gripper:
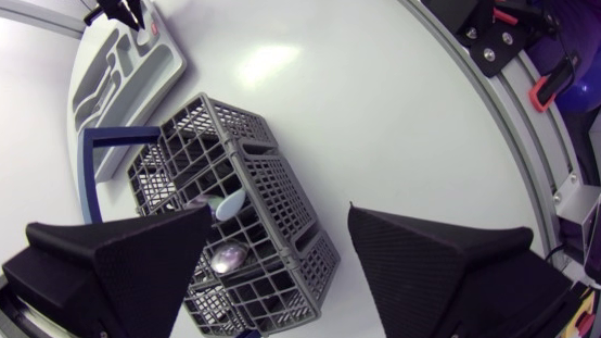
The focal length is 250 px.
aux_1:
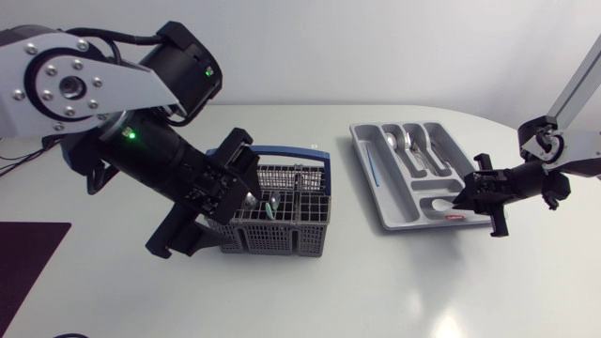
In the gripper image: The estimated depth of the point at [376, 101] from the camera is 26.5 centimetres.
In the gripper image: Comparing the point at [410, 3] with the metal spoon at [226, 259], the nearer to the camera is the metal spoon at [226, 259].
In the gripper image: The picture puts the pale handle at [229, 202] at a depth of 16.4 centimetres.
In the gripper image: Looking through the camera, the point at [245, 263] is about 19.2 centimetres away.
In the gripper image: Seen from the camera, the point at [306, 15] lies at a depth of 28.3 centimetres.
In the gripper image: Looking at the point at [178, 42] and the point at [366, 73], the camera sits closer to the point at [366, 73].
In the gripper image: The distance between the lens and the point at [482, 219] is 23.1 centimetres.
